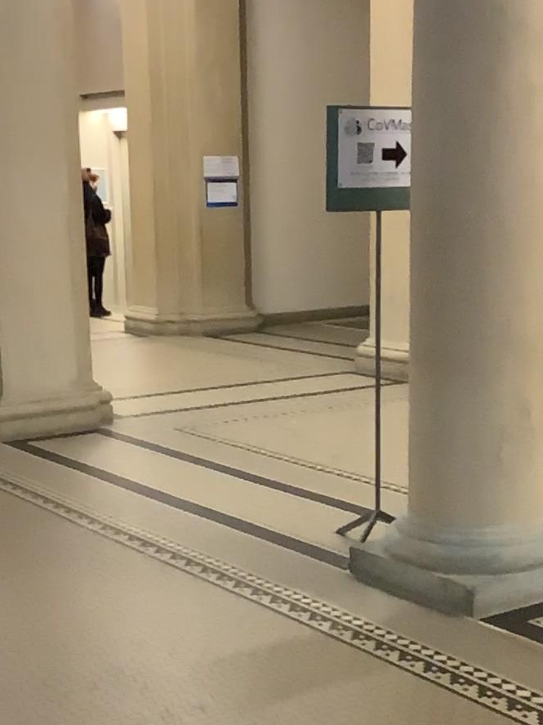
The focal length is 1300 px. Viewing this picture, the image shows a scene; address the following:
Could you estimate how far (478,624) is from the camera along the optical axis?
4.46 metres

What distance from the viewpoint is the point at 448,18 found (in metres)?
4.61

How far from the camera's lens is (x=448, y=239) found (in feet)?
15.6

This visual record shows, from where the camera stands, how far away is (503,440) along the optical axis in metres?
4.75

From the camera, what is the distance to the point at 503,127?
4.57 meters

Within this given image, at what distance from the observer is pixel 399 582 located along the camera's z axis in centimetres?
483

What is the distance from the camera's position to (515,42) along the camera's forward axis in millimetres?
4543

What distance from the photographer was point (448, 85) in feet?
15.3

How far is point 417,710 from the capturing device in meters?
3.75

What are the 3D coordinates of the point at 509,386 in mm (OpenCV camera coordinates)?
(865, 86, 4720)
